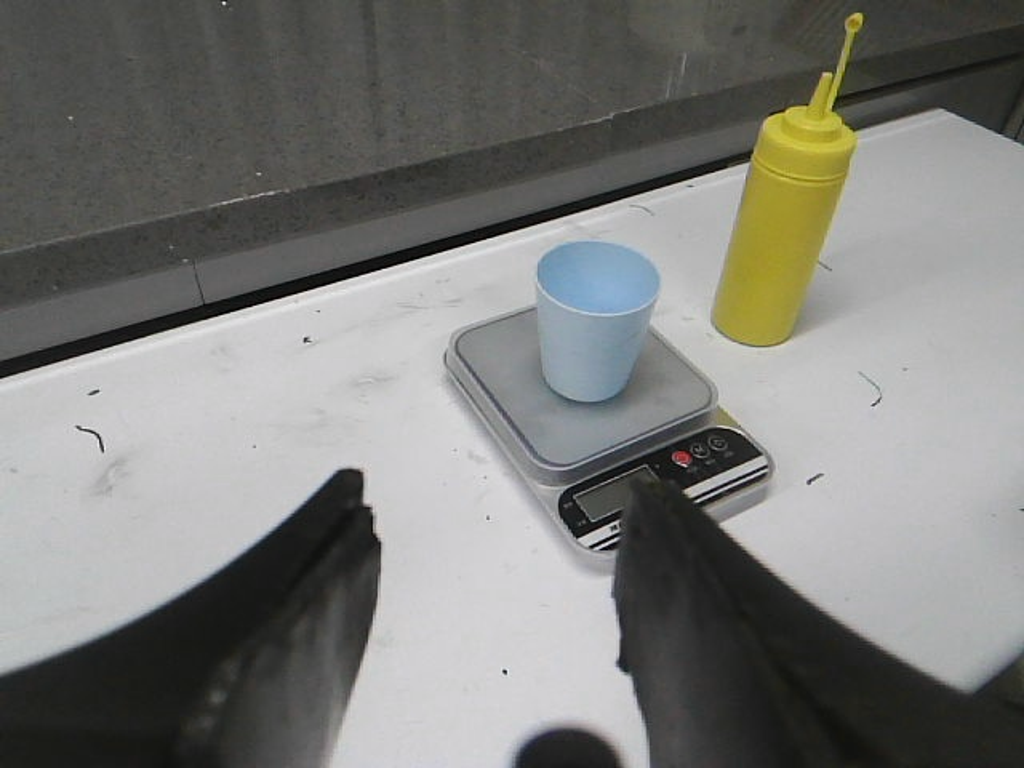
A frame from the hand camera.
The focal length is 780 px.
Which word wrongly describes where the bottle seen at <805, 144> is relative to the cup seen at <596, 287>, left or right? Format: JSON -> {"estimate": "left"}
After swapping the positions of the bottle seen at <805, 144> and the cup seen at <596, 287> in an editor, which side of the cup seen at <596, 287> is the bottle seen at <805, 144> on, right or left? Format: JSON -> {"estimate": "left"}
